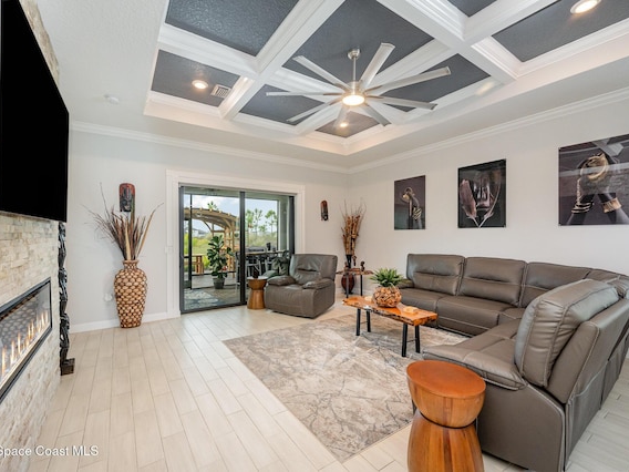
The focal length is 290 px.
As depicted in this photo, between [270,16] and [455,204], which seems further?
[455,204]

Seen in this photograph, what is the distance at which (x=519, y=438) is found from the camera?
1642 mm

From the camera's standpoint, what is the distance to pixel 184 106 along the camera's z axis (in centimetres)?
393

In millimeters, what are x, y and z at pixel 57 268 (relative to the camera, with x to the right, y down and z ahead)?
(-2341, 299, 2570)

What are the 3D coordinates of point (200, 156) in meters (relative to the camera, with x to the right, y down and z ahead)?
(-1.91, -1.32, 4.82)

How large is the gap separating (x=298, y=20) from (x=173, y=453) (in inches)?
127

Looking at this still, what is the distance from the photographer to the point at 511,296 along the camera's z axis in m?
3.73

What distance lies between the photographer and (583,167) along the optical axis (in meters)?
3.54

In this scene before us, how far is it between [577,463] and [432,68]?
3.52m

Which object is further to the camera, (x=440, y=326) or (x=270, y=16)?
(x=440, y=326)

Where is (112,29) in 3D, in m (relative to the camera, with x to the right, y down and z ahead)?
(-1.54, -1.57, 2.17)

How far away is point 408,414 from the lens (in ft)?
7.10

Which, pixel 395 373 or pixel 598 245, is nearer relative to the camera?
pixel 395 373

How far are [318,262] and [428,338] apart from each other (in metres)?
2.23

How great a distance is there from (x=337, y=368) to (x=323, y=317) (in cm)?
180

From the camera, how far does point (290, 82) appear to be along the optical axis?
3.39 metres

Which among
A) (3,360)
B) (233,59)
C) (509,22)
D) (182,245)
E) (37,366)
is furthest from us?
(182,245)

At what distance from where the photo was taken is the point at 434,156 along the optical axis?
16.7 feet

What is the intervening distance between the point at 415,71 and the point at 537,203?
2390mm

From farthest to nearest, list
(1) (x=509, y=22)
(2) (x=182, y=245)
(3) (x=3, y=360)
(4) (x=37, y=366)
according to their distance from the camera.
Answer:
1. (2) (x=182, y=245)
2. (1) (x=509, y=22)
3. (4) (x=37, y=366)
4. (3) (x=3, y=360)

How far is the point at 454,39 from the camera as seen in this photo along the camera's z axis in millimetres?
2582

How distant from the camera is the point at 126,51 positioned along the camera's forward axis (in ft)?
8.01

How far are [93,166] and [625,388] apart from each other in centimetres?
635
